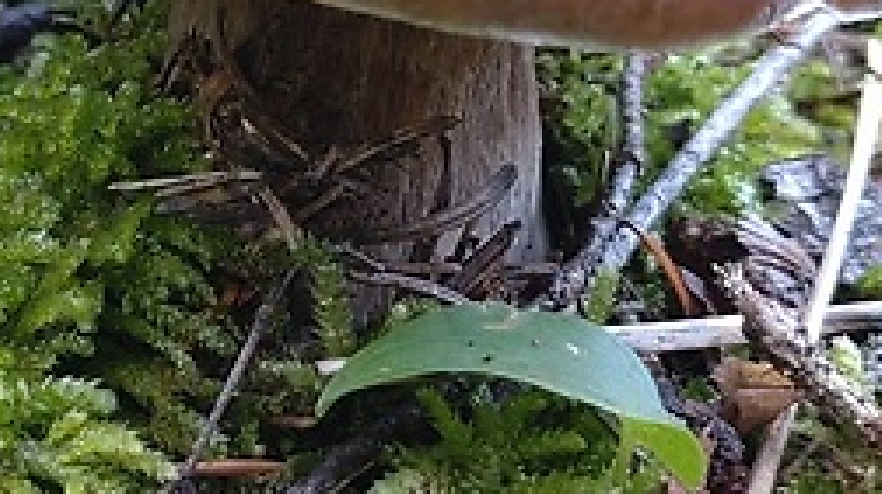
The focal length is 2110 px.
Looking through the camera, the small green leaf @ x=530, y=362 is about 20 cm away.
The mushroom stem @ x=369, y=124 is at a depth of 23 cm.
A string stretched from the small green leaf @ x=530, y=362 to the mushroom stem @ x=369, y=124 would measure 4 cm.
